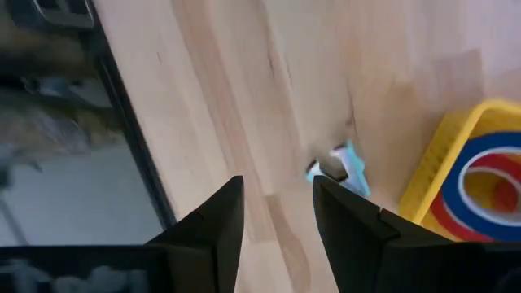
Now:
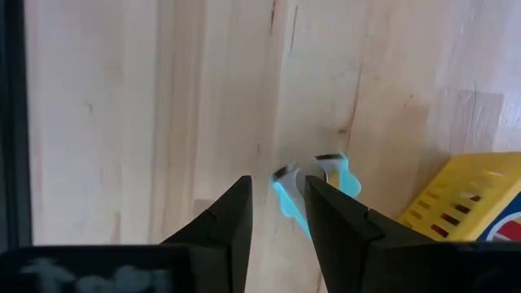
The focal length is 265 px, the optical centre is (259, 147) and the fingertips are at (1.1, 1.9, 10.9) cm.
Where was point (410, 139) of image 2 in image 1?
[405, 112]
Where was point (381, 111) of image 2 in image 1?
[373, 100]
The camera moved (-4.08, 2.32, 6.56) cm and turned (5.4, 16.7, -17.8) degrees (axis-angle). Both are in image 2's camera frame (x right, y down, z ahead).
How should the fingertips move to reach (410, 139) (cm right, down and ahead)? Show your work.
Match in image 1: (405, 112)
Lens distortion: small
Corrected for the turn = (405, 112) rotated by (-5.4, -16.7, 17.8) degrees = (317, 169)
Parallax in x = 317 - 410 = -93 px
Pixels from centre = 317 - 259 = 58 px
Depth = (focal length * move right - pixels from centre * move ahead) / parallax = (265 * (-4.08) - 58 * 6.56) / (-93) = (-1081.2 - 380.48) / (-93) = -1461.68 / (-93) = 15.7 cm
Right of the camera = (x - centre x) * depth / focal length = (410 - 259) * 15.7 / 265 = 8.9 cm
Down from the camera = (y - centre y) * depth / focal length = (139 - 147) * 15.7 / 265 = -0.5 cm
Offset = (right, down, depth) - fingertips = (8.9, -0.5, 15.7) - (1.1, 1.9, 10.9) = (7.8, -2.4, 4.8) cm
Would closing now pinch that exact spot? no
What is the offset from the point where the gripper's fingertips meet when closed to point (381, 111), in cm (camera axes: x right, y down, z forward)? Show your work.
Match in image 1: (373, 100)
Lens distortion: small
Corrected for the turn = (373, 100) rotated by (-5.4, -16.7, 17.8) degrees = (294, 150)
Parallax in x = 294 - 381 = -87 px
Pixels from centre = 294 - 259 = 35 px
Depth = (focal length * move right - pixels from centre * move ahead) / parallax = (265 * (-4.08) - 35 * 6.56) / (-87) = (-1081.2 - 229.6) / (-87) = -1310.8 / (-87) = 15.1 cm
Right of the camera = (x - centre x) * depth / focal length = (381 - 259) * 15.1 / 265 = 7.0 cm
Down from the camera = (y - centre y) * depth / focal length = (111 - 147) * 15.1 / 265 = -2.1 cm
Offset = (right, down, depth) - fingertips = (7.0, -2.1, 15.1) - (1.1, 1.9, 10.9) = (5.9, -4.0, 4.2) cm
Would closing now pinch that exact spot? no
